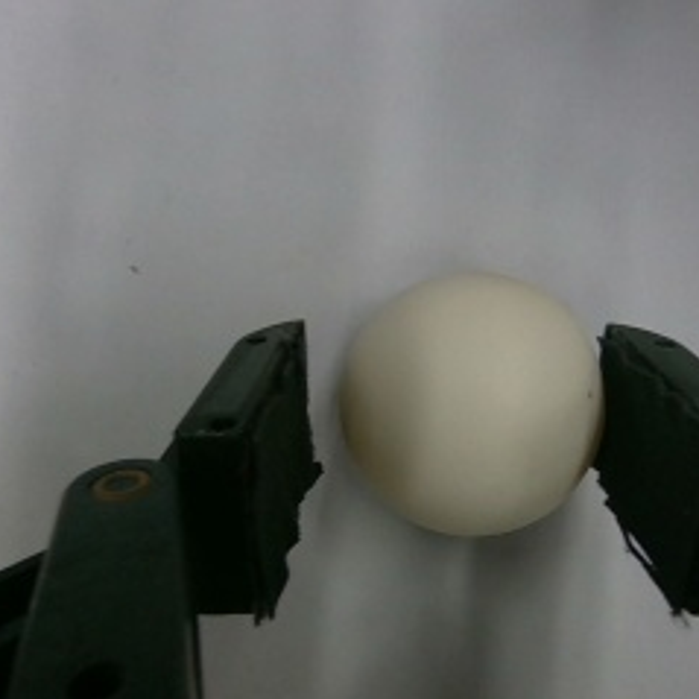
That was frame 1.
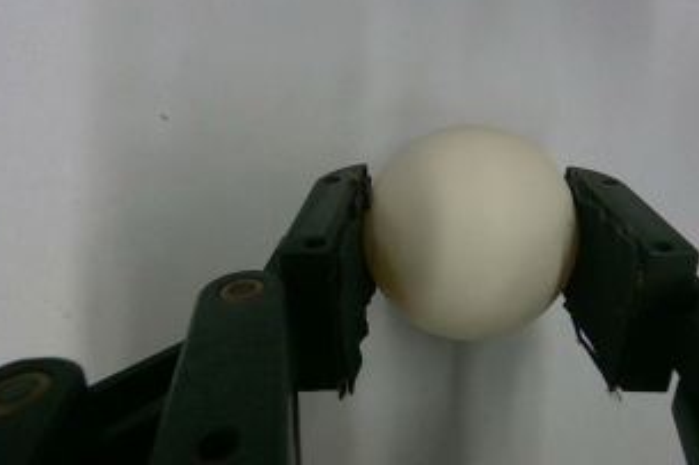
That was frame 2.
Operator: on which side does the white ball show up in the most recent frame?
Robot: Right
